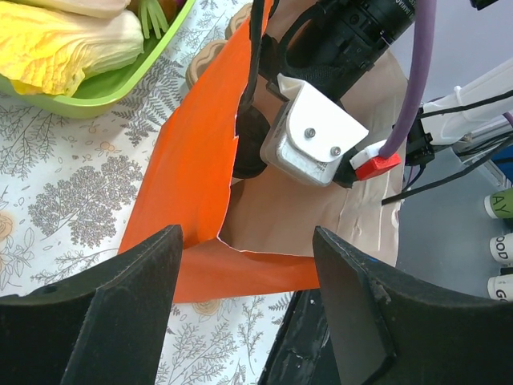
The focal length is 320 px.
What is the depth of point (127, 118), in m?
0.411
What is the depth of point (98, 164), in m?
0.378
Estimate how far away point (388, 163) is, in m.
0.168
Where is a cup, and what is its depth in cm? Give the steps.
Location: (499, 202)
Edge pixels: (498, 192), (498, 217)
Size in pixels = 217 - 192 = 25 px
True size ≈ 6.5 cm
Distance from the camera = focal length · true size / size in pixels = 320 · 6.5 / 25 = 83.2 cm
